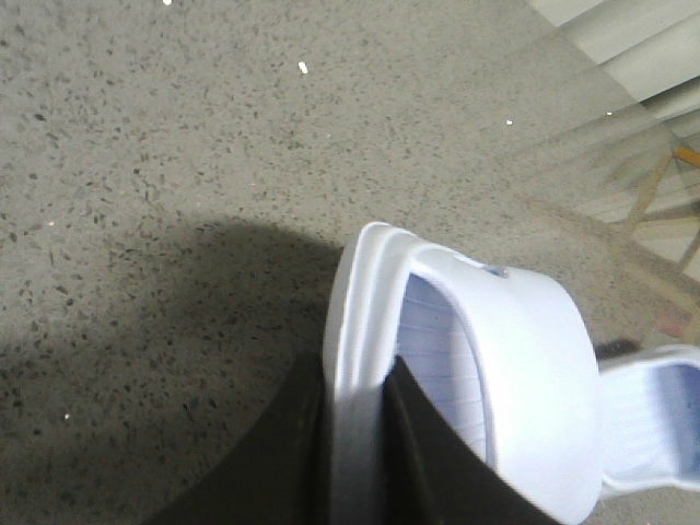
How far from the camera would you say the surface at column 359, row 81 is? (in millimeters) Tell me briefly.
Approximately 292 millimetres.
How much farther away does the surface at column 637, row 228 sit than the surface at column 376, row 35? (in millimeters) Tell me briefly.
Depth difference is 304 millimetres.
Compute the depth of the surface at column 587, row 230 in camera coordinates. (in millimeters) Tell me briefly.
I'd estimate 498 millimetres.
How far does the surface at column 359, row 81 sit from the surface at column 587, row 230? (in millimeters) Tell me briefly.
306 millimetres
Compare the surface at column 514, row 83 with the surface at column 488, row 450: which one is closer to the camera? Tell me briefly.
The surface at column 488, row 450 is nearer the lens.
is the camera less than 40 millimetres away from the surface at column 295, row 428
(Y/N)
N
Based on this photo, what's the distance between the surface at column 637, row 228 and the surface at column 488, row 450? (in millimeters) Tell me briefly.
My estimate is 571 millimetres.
